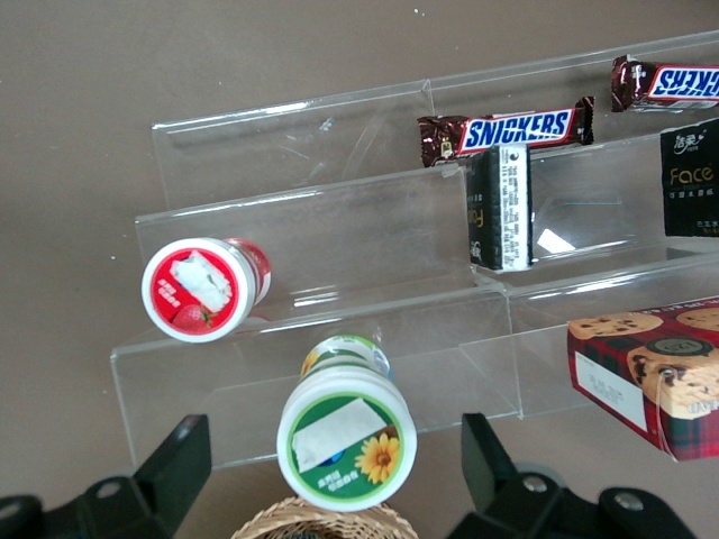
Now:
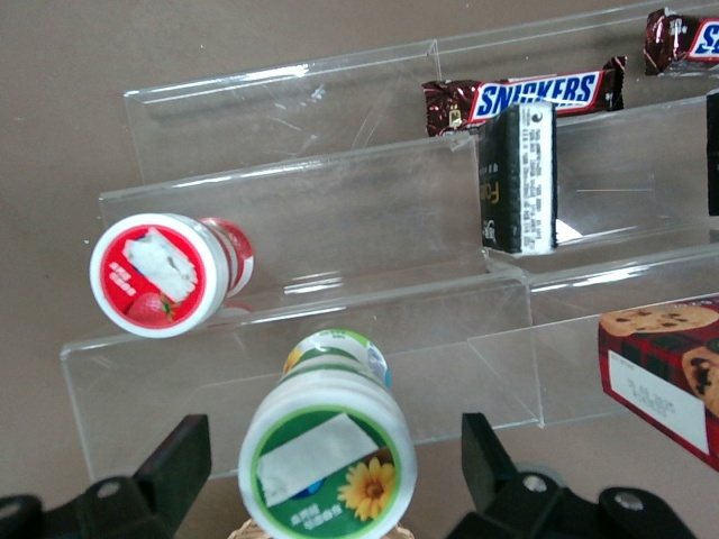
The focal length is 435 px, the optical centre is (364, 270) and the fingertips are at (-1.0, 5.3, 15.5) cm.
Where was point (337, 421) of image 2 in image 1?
[355, 404]
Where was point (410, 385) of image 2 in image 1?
[409, 383]
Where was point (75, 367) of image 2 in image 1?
[123, 369]
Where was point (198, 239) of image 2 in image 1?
[233, 260]
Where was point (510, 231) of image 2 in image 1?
[493, 251]
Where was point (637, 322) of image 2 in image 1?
[597, 328]
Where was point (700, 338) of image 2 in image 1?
[643, 340]
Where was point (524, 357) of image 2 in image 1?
[506, 359]
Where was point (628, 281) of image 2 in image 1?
[594, 293]
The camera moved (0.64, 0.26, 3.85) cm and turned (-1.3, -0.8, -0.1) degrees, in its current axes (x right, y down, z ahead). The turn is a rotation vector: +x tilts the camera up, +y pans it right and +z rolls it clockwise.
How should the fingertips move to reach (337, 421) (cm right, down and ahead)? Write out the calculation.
Same point in image 1: (355, 404)
Lens distortion: small
Without the rotation = (355, 404) rotated by (1.3, 0.8, 0.1) degrees = (361, 393)
Disparity in y = 393 - 421 = -28 px
Pixels from centre = 393 - 270 = 123 px
Depth = (focal length · move down - pixels from centre · move ahead) / disparity = (435 · 0.26 - 123 · 3.85) / (-28) = (113.1 - 473.55) / (-28) = -360.45 / (-28) = 12.9 cm
Right of the camera = (x - centre x) · depth / focal length = (337 - 364) · 12.9 / 435 = -0.8 cm
Down from the camera = (y - centre y) · depth / focal length = (421 - 270) · 12.9 / 435 = 4.5 cm
From the fingertips = (right, down, depth) - fingertips = (-0.8, 4.5, 12.9) - (-1.0, 5.3, 15.5) = (0.2, -0.8, -2.6) cm
Would closing now pinch that exact spot? maybe
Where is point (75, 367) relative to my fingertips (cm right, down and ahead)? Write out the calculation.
Same point in image 1: (123, 369)
Lens distortion: small
Without the rotation = (123, 369) rotated by (1.3, 0.8, 0.1) degrees = (132, 358)
Disparity in x = 132 - 75 = 57 px
Pixels from centre = 132 - 364 = -232 px
Depth = (focal length · move right - pixels from centre · move ahead) / disparity = (435 · 0.64 - (-232) · 3.85) / 57 = (278.4 - (-893.2)) / 57 = 1171.6 / 57 = 20.6 cm
Right of the camera ≈ -13.9 cm
Down from the camera ≈ 4.7 cm
From the fingertips = (right, down, depth) - fingertips = (-13.9, 4.7, 20.6) - (-1.0, 5.3, 15.5) = (-12.9, -0.6, 5.1) cm
Would closing now pinch that exact spot? no
